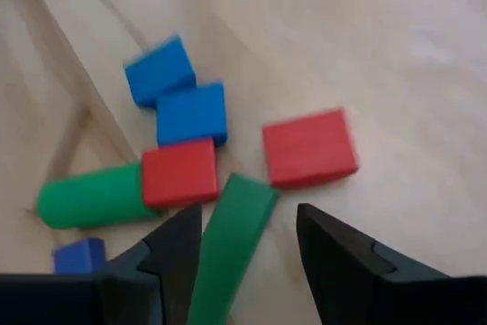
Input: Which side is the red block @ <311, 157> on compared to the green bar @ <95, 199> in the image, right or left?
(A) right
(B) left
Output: (A)
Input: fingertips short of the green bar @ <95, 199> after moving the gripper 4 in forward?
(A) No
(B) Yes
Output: (A)
